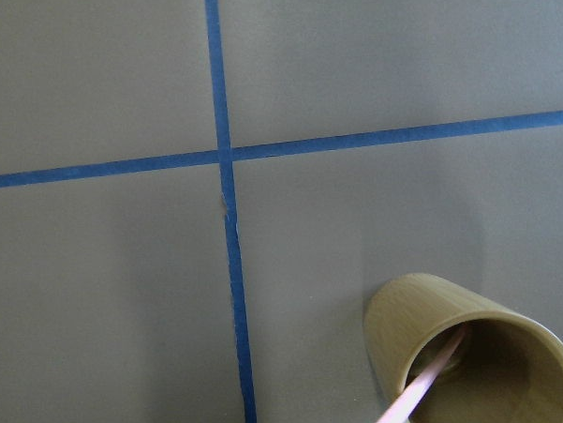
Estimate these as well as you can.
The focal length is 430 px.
the surface at (x=50, y=219) depth (from camera): 342 millimeters.
the surface at (x=555, y=55) depth: 313 millimeters.
distance from camera to the surface at (x=369, y=202): 323 millimeters.
range to the surface at (x=539, y=171): 313 millimeters.
the surface at (x=423, y=29) depth estimate: 320 millimeters.
distance camera to the surface at (x=95, y=263): 339 millimeters.
